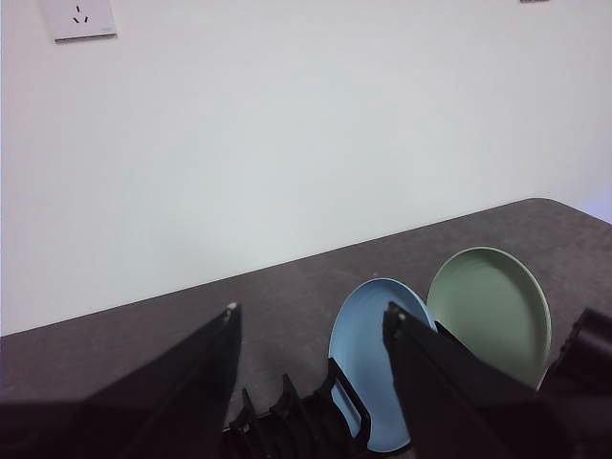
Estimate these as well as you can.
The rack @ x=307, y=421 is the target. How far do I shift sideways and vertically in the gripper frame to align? 1 centimetre to the left, 31 centimetres down
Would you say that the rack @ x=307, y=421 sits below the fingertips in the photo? yes
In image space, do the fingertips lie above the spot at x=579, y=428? yes
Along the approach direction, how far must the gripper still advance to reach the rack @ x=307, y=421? 28 centimetres
